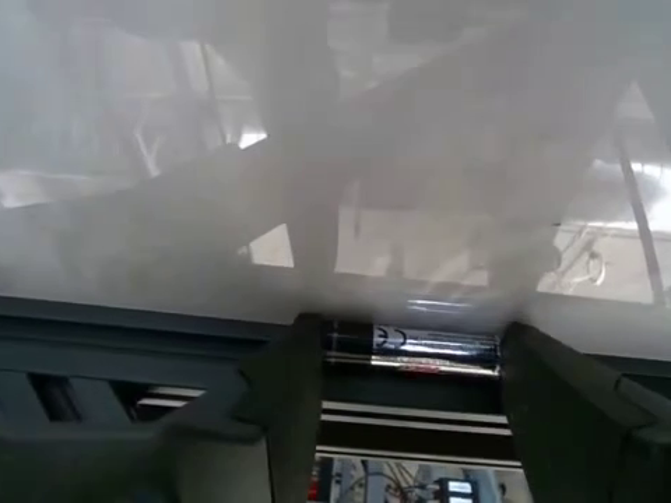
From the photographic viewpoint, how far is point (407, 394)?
0.300ft

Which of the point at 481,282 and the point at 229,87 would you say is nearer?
the point at 229,87

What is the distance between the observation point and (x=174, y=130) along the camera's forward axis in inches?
2.57

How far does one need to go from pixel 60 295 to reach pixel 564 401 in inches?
4.07

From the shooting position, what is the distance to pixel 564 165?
2.43 inches

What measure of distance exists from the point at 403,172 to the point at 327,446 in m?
0.072

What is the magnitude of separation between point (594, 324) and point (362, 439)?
57 mm

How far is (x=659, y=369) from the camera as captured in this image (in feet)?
0.310

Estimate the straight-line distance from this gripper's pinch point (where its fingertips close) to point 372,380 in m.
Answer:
0.019

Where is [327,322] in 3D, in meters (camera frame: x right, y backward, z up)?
(-0.002, -0.096, -0.015)

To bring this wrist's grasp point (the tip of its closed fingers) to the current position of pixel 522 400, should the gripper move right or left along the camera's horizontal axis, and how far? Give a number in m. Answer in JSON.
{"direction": "right", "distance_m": 0.020}

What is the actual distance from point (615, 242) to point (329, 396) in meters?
0.060

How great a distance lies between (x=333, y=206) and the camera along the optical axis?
7.4 centimetres

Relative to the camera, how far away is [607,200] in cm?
6.6

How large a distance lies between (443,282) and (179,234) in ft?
0.161

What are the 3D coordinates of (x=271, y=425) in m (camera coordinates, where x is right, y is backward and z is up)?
(-0.009, -0.062, -0.024)

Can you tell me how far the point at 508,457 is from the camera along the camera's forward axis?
0.347 feet

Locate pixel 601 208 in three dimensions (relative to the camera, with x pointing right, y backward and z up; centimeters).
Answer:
(4.1, -6.8, 0.7)

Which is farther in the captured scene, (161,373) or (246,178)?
(161,373)

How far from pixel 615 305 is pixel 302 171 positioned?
0.065 metres

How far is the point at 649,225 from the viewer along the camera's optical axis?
69 mm

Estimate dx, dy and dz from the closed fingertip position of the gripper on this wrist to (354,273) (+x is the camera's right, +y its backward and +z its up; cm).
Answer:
(-1.1, 2.3, 1.6)

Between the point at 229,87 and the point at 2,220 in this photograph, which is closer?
the point at 229,87

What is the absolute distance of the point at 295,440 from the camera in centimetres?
7.5

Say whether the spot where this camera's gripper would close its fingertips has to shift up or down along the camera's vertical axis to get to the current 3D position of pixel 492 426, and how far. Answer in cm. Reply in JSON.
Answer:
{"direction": "down", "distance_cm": 1.9}
